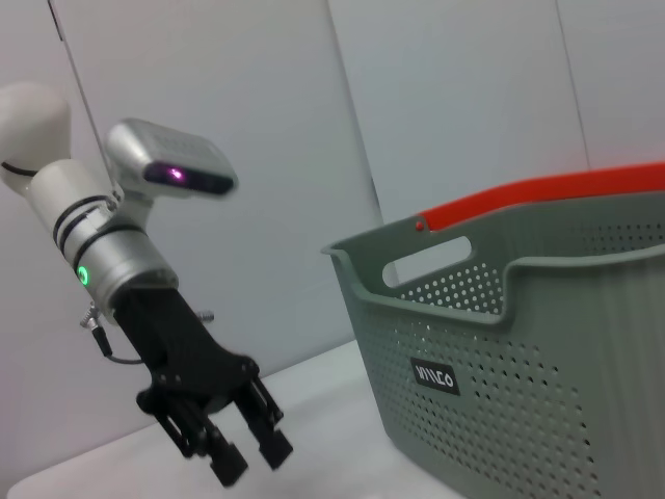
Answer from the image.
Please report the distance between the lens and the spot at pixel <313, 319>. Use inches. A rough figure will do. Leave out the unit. 37
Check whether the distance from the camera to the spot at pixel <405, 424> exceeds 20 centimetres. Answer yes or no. yes
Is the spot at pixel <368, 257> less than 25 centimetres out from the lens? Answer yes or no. no
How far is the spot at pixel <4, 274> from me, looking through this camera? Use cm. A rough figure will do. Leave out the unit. 80
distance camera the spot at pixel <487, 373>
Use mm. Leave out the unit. 393
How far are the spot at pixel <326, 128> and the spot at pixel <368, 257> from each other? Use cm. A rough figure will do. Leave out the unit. 38
